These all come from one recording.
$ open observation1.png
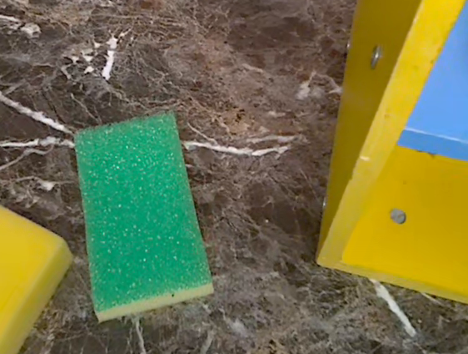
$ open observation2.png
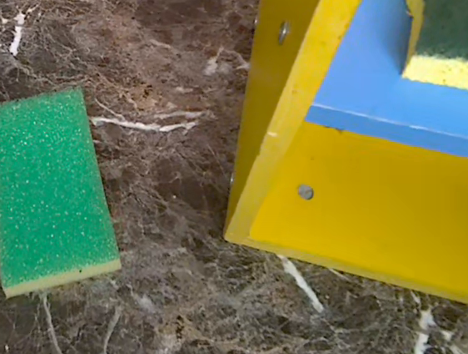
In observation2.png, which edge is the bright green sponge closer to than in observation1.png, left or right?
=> Left.
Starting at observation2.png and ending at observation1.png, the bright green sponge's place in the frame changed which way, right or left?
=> Right.
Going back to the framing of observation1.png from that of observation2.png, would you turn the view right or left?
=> Left.
